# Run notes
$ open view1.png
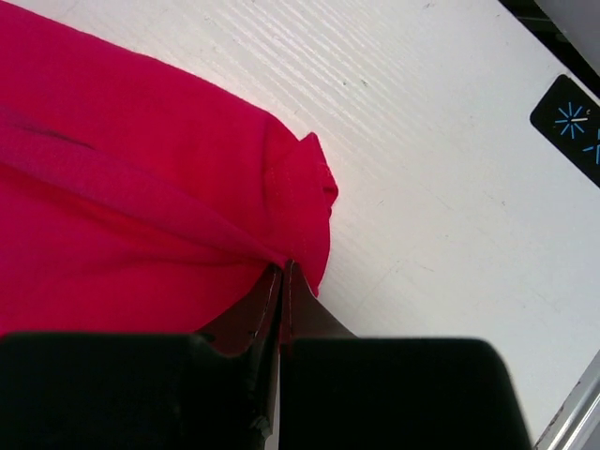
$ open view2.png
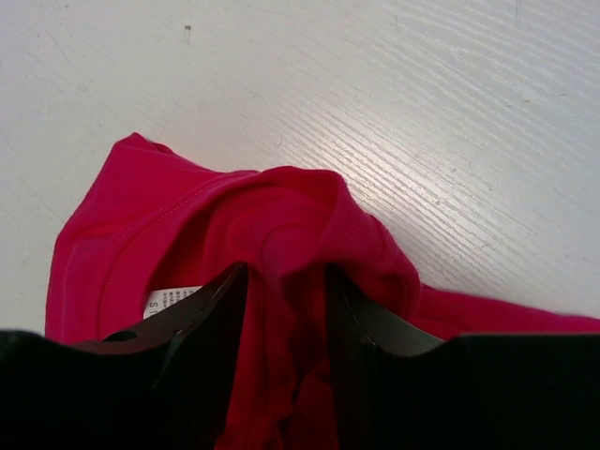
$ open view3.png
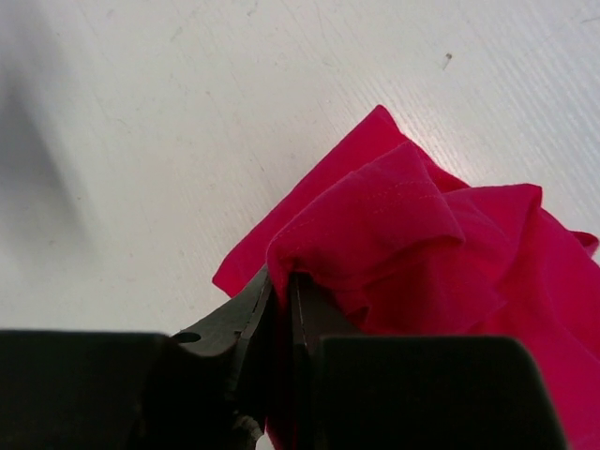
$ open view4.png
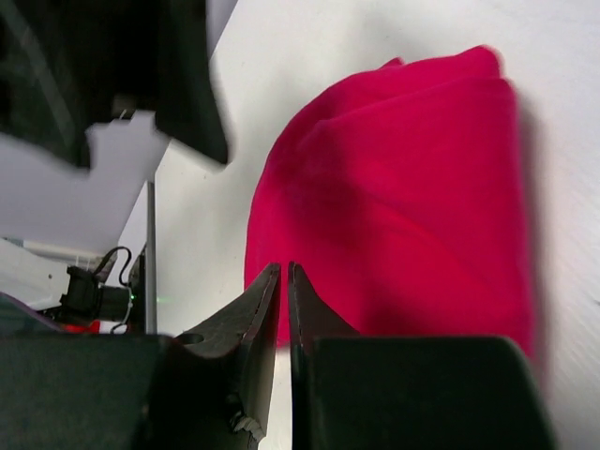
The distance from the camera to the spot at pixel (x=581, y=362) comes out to 14 centimeters.
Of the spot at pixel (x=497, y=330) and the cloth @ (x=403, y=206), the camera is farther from the cloth @ (x=403, y=206).
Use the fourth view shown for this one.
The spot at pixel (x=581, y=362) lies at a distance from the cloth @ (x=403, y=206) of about 10 centimeters.
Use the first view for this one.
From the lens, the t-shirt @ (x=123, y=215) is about 15 centimeters away.
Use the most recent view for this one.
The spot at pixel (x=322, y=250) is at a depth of 23 centimeters.
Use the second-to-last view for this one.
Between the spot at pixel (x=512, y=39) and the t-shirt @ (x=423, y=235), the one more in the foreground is the t-shirt @ (x=423, y=235).
